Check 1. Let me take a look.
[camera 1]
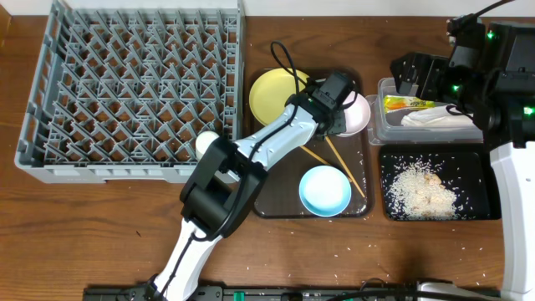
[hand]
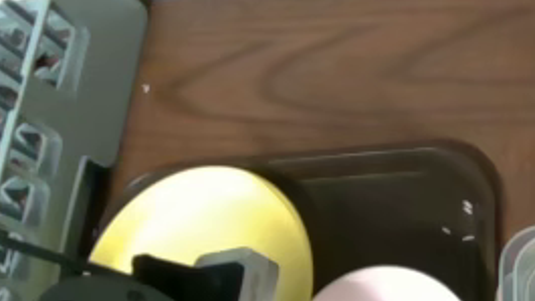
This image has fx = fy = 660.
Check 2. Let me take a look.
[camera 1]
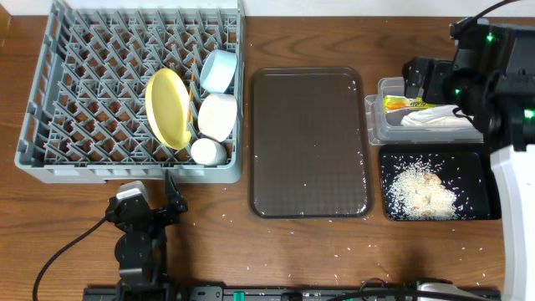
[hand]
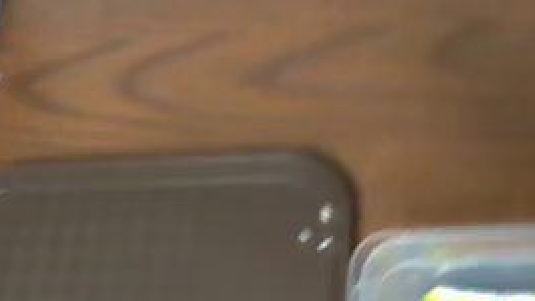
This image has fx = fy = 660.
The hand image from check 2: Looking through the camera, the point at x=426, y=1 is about 49 centimetres away.
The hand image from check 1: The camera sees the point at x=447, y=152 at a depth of 43 centimetres.
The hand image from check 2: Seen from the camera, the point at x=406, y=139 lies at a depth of 44 centimetres.
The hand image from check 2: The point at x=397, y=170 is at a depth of 43 centimetres.
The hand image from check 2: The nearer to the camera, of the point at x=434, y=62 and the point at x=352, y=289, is the point at x=352, y=289.
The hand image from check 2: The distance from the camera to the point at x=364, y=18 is 50 centimetres.
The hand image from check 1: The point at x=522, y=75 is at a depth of 44 centimetres.
